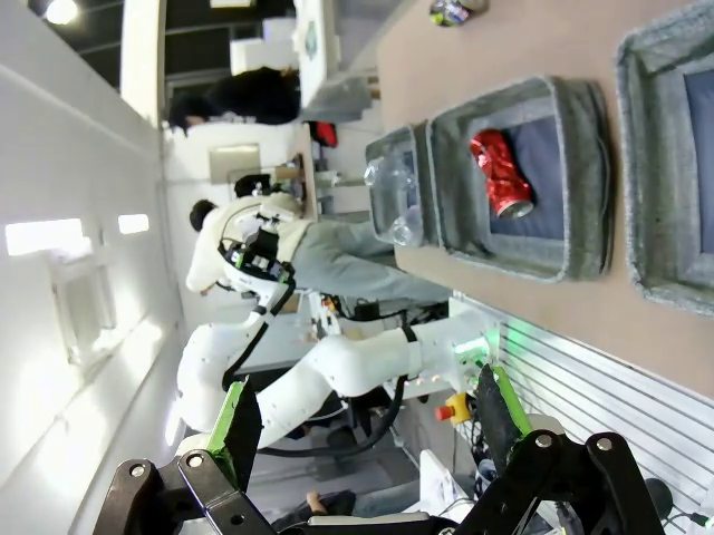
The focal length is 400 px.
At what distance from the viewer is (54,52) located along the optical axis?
204.5 cm

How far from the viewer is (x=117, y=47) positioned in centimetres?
458.0

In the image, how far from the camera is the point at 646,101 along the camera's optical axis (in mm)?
273

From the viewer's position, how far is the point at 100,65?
14.899 feet

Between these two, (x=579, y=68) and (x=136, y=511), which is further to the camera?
(x=579, y=68)

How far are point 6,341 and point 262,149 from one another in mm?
5020

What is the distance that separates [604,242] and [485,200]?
25.3 cm

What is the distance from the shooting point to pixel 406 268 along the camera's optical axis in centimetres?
101.9

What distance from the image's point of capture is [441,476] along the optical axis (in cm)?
101.7

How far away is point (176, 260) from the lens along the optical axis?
5.733 metres

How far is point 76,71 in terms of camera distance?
97.42 inches

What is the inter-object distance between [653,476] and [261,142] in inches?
247.33

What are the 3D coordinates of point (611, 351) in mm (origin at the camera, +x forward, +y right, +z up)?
(399, 296, -88)

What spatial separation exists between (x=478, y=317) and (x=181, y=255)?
561.3 cm

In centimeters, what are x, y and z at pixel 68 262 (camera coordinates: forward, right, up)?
(237.2, -201.4, 9.3)

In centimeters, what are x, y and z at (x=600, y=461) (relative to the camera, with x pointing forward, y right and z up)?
(8.1, 6.2, -4.7)

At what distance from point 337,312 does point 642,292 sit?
2343 mm

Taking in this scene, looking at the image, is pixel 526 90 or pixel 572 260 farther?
pixel 526 90

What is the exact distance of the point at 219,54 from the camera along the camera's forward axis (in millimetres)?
5282

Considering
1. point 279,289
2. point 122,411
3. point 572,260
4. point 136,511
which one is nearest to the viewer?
point 136,511

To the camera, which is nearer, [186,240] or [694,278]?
[694,278]

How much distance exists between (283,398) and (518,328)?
1.708 feet

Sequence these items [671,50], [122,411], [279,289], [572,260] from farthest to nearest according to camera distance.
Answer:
[122,411] → [279,289] → [572,260] → [671,50]
